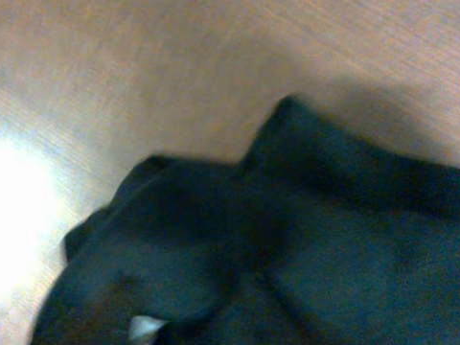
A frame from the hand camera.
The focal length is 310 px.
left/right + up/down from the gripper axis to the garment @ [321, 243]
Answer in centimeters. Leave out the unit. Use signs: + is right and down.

(+7.9, +4.8)

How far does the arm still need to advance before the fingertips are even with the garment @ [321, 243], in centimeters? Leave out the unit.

8.2

